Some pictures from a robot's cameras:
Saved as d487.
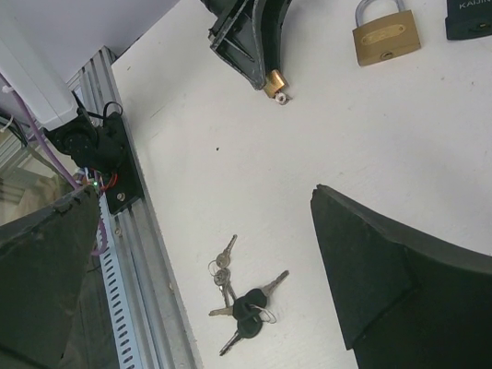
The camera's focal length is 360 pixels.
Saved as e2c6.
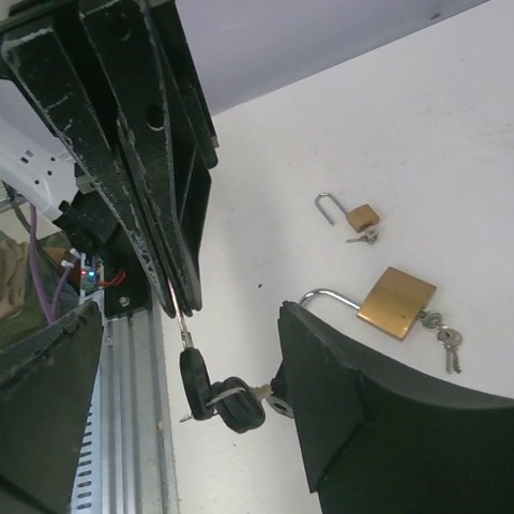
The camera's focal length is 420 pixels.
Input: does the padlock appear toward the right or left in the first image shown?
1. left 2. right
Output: 2.
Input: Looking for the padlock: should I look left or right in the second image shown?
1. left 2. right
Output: 2.
